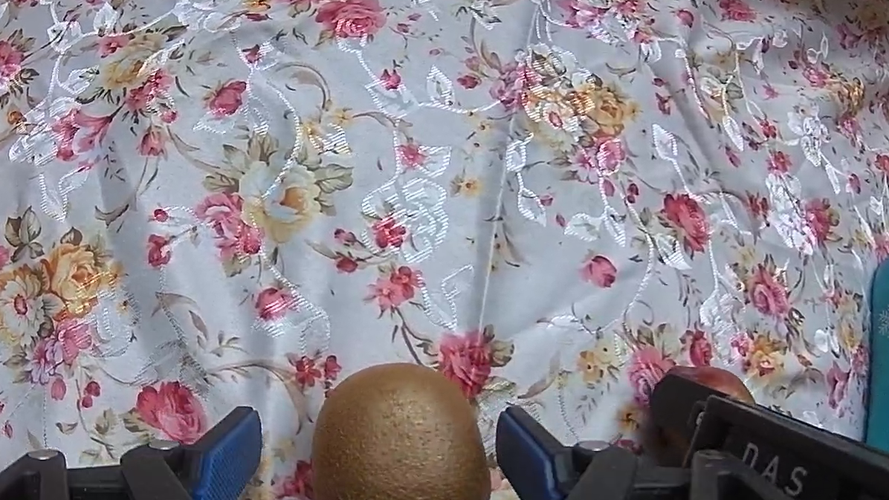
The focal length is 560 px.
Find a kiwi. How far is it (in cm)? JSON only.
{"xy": [400, 473], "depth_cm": 12.5}
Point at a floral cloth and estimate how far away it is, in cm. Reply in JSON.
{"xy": [169, 118], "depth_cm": 18.9}
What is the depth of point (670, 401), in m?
0.165
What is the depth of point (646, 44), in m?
0.228
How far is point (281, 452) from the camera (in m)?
0.170
